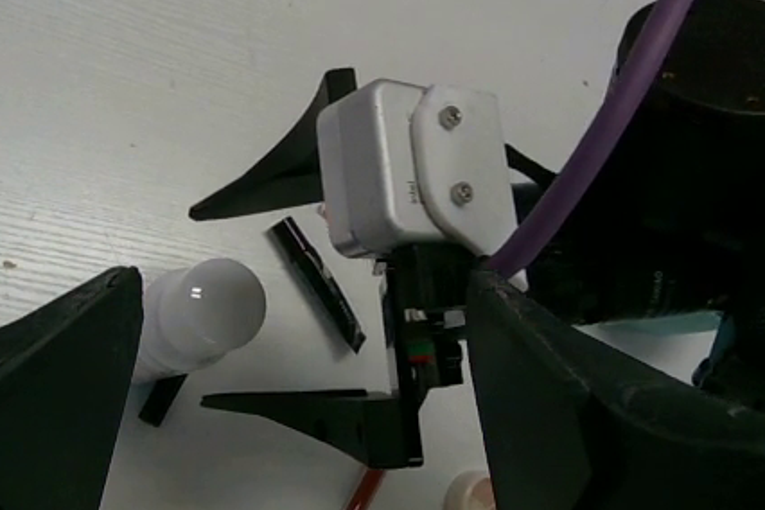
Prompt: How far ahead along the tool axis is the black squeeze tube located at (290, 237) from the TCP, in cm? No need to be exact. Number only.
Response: 19

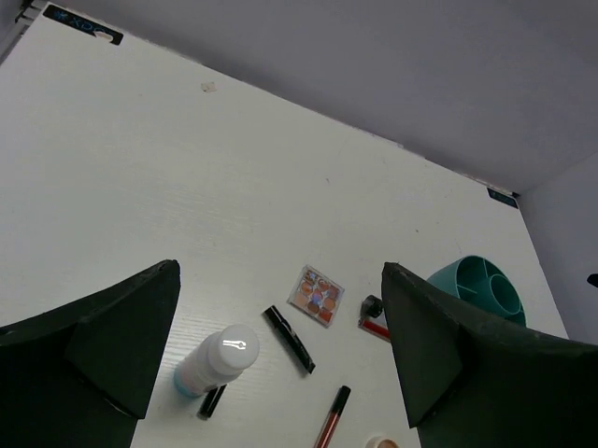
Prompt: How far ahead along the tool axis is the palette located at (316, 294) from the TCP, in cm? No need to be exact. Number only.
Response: 18

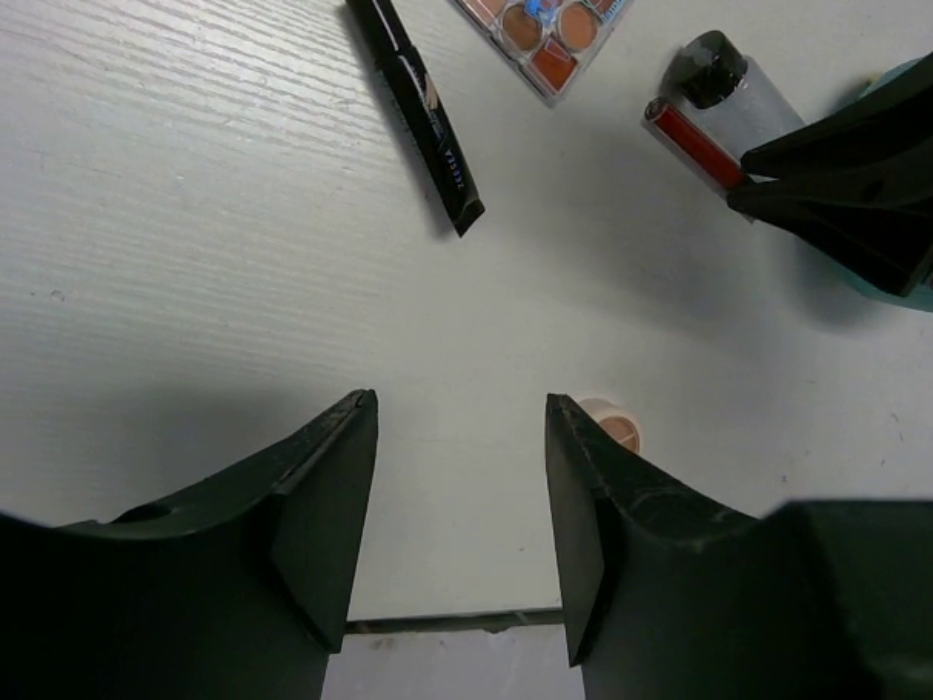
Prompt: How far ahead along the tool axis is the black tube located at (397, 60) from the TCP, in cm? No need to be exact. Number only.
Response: 14

